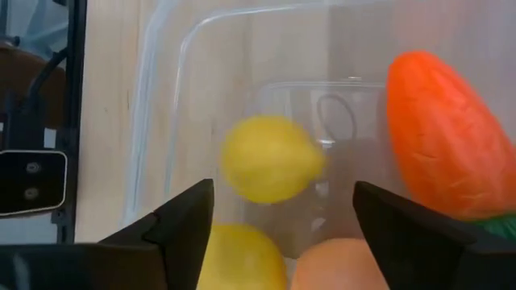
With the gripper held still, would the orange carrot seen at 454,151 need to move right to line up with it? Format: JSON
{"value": false}
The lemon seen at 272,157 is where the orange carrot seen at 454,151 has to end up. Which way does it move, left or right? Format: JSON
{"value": "left"}
